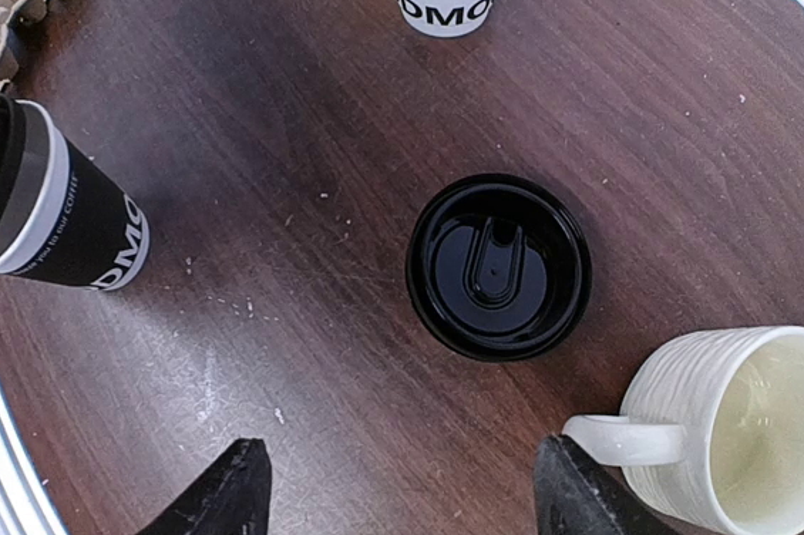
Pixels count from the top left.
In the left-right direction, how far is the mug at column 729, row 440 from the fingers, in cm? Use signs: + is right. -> 17.9
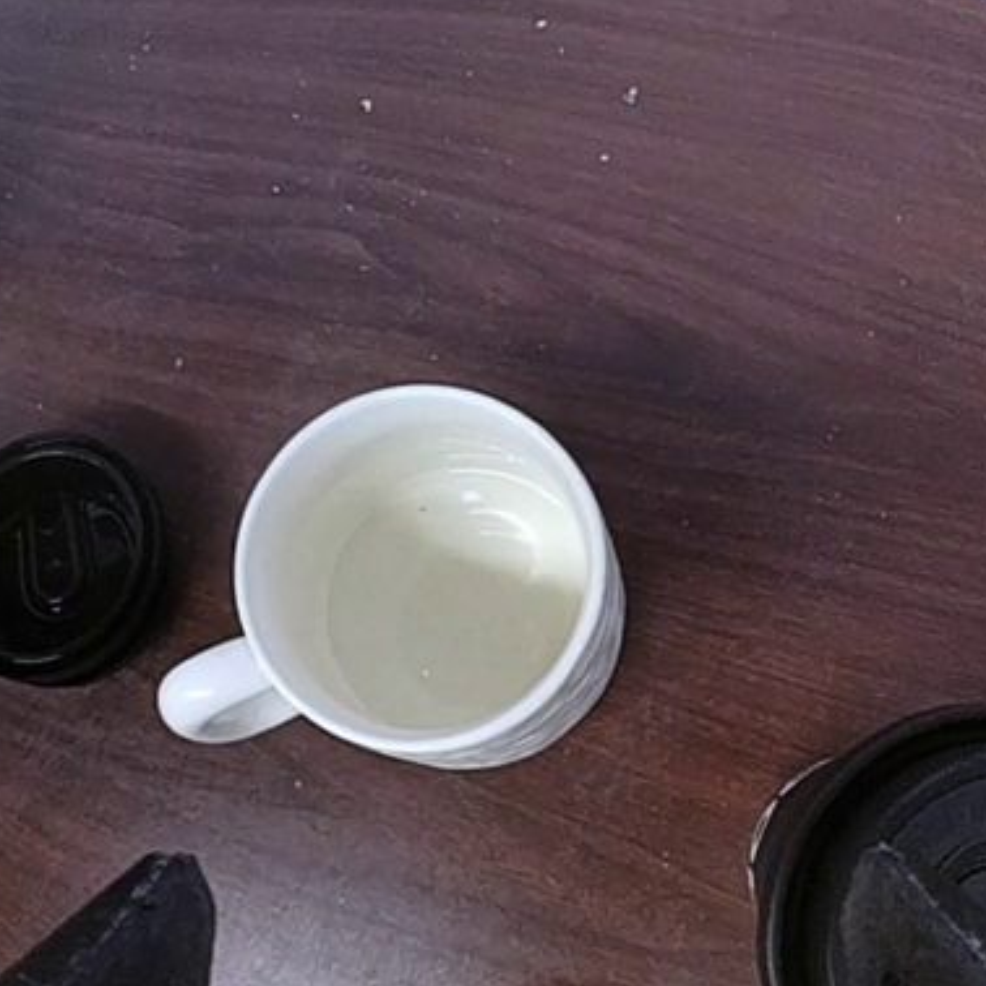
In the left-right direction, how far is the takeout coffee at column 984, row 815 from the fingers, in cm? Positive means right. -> 8.8
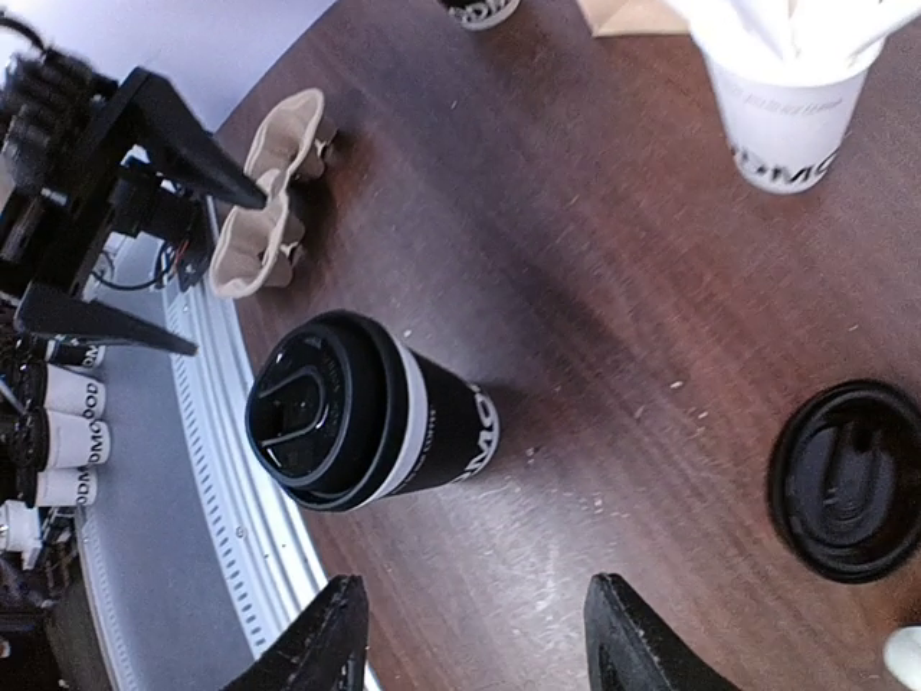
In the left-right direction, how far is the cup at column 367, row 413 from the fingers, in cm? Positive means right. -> -4.0
